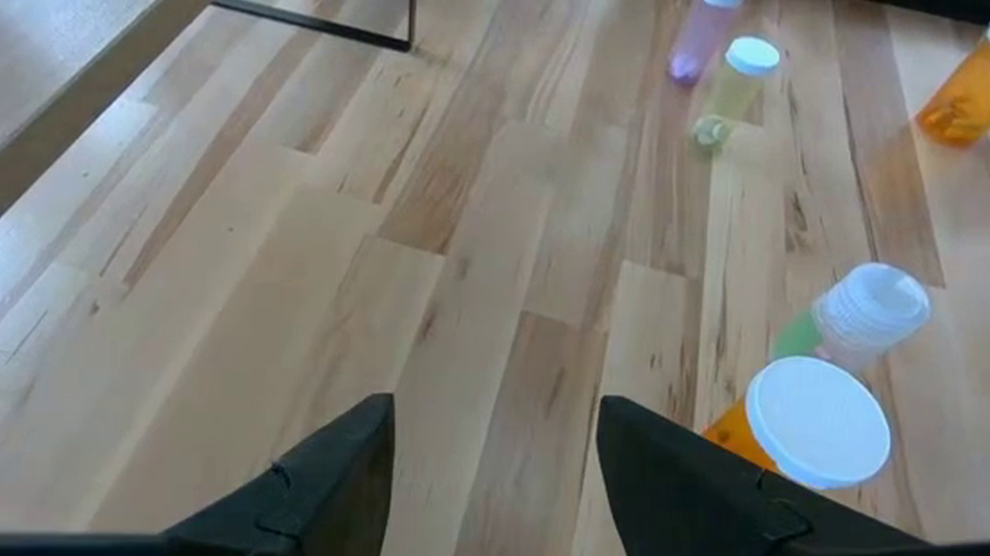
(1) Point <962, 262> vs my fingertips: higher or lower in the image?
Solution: In the image, point <962, 262> appears higher than the fingertips.
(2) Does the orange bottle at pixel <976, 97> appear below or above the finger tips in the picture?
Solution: In the picture, the orange bottle at pixel <976, 97> is above the finger tips.
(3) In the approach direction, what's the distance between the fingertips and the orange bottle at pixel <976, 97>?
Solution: The approach-axis offset between the TCP and the orange bottle at pixel <976, 97> is 28.8 centimetres.
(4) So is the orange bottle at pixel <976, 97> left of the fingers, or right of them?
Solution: Relative to the gripper, the orange bottle at pixel <976, 97> is on the right.
